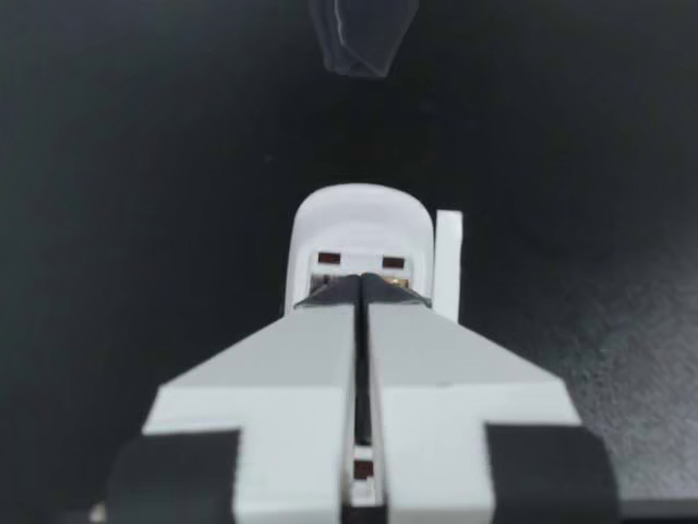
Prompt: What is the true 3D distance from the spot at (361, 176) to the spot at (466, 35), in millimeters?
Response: Just about 73 mm.

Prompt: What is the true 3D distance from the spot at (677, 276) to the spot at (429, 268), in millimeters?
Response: Just about 92 mm.

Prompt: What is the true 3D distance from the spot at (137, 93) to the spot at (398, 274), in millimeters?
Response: Just about 126 mm.

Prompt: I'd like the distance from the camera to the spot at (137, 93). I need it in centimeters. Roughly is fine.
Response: I'd say 26 cm.

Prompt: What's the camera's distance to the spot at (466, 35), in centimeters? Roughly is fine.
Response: 27 cm from the camera.

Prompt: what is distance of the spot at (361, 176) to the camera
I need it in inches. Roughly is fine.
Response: About 10 in.

